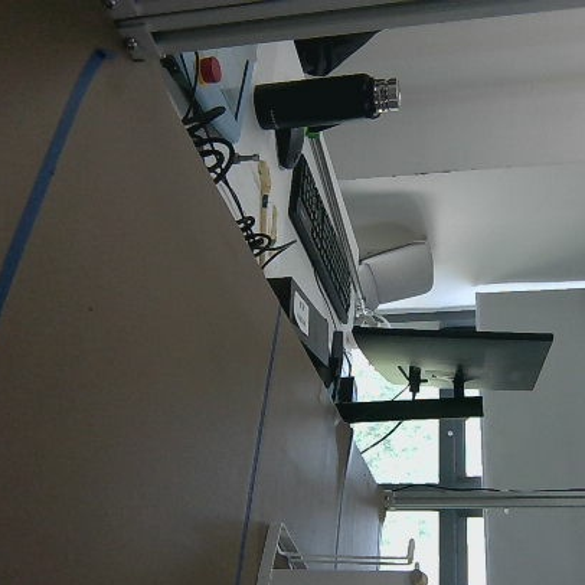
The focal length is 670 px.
Operator: Give me the range from the camera to the big black monitor at 457,359. Tell me briefly.
Robot: Approximately 116.6 cm.
Operator: The black keyboard at 319,238 from the dark flask at 326,101, distance? Answer in a sentence.
Robot: I'd say 35.2 cm.
Operator: distance from camera to the dark flask at 326,101? Tell me briefly.
Robot: Estimated at 104.1 cm.
